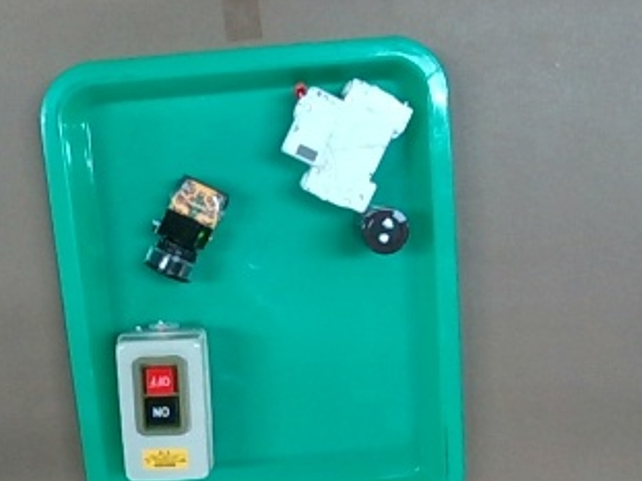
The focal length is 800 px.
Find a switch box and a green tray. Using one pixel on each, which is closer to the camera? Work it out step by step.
Switch box: at (159, 358), depth ~ 51.4 cm
Green tray: at (333, 337), depth ~ 56.7 cm
Comparison: 51.4 < 56.7
Answer: switch box
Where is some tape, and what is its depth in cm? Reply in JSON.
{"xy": [242, 17], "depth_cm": 52.6}
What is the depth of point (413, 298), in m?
0.562
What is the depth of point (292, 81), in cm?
52.8
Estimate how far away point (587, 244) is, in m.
0.558
